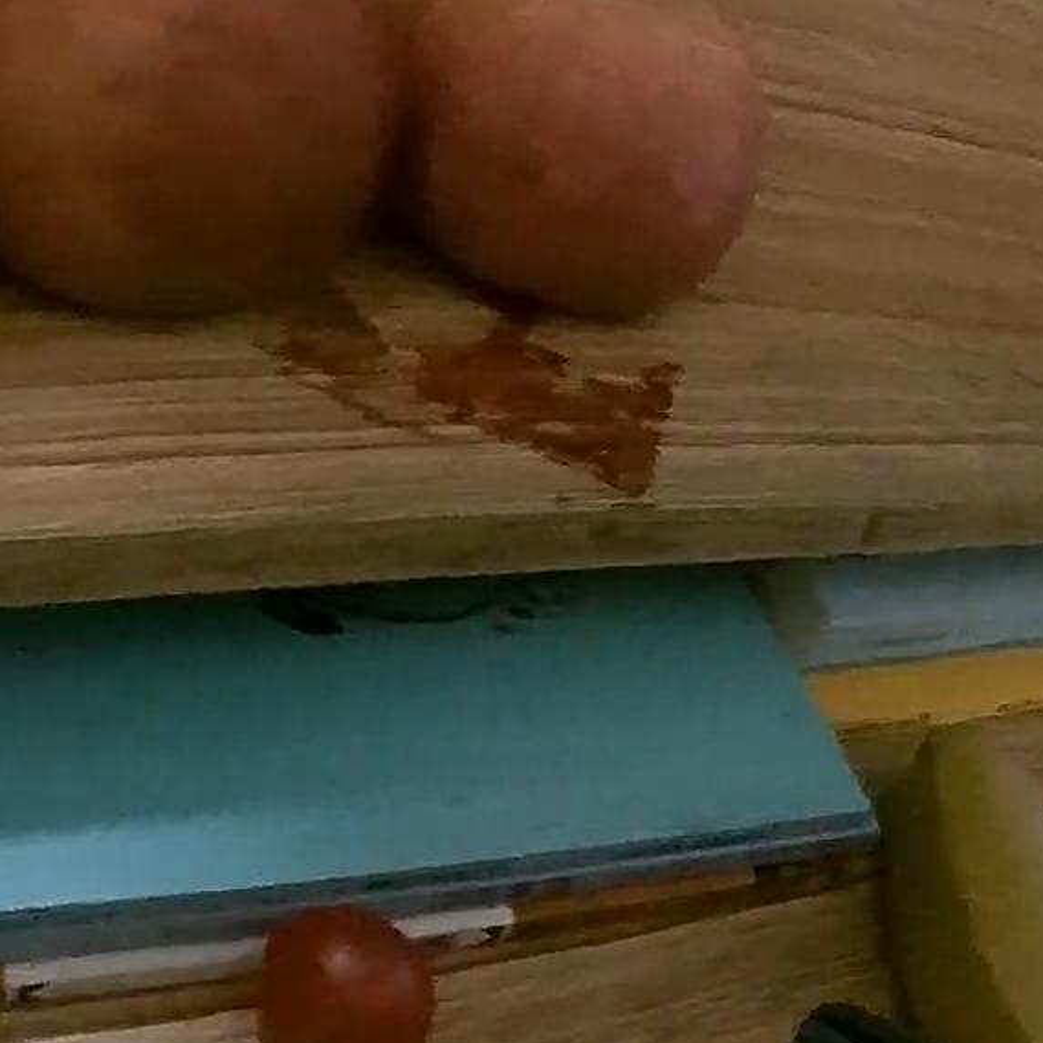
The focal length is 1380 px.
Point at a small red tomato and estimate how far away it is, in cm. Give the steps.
Pixel: (345, 985)
Endpoints: (261, 1000), (433, 1000)
Size in pixels = 433 − 261 = 172 px
Physical size ≈ 2.4 cm
Distance from the camera = focal length × physical size ÷ size in pixels = 1380 × 2.4 ÷ 172 = 19.3 cm
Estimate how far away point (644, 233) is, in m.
0.20
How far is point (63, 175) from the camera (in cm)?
16.8
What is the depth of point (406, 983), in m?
0.19
